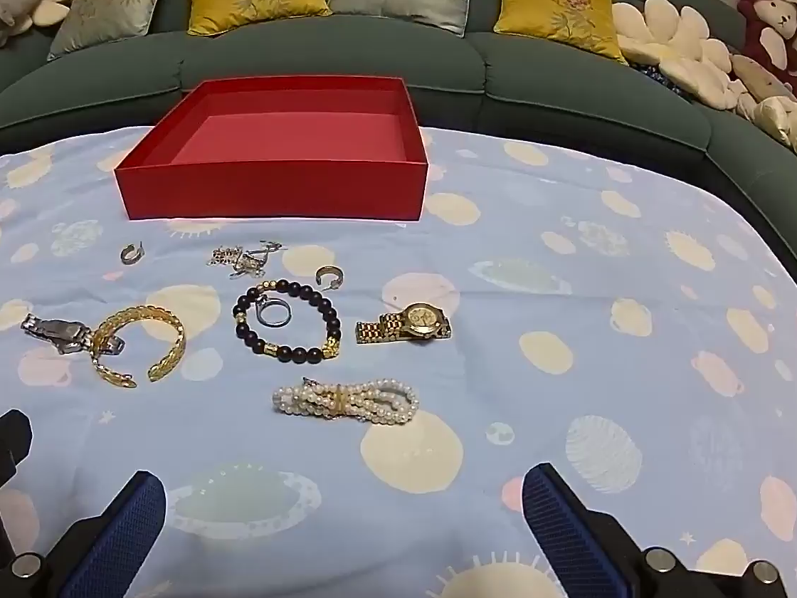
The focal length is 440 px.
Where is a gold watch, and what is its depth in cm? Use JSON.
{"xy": [420, 321], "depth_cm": 24.1}
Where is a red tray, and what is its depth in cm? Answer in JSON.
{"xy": [262, 144], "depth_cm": 41.6}
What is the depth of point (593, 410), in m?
0.21
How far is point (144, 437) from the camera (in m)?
0.20
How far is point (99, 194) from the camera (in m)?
0.36
